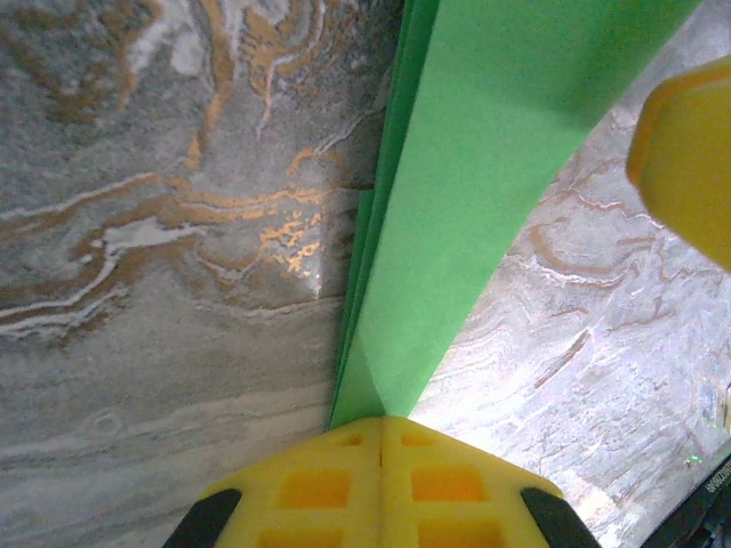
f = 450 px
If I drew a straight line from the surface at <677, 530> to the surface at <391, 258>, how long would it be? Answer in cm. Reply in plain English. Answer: My estimate is 35.1 centimetres.
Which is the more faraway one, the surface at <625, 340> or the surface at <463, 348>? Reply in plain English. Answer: The surface at <625, 340> is further away.
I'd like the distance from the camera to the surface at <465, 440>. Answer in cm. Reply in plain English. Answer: 11.5 centimetres, roughly.
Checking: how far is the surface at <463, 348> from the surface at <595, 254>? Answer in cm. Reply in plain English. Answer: 4.8 centimetres
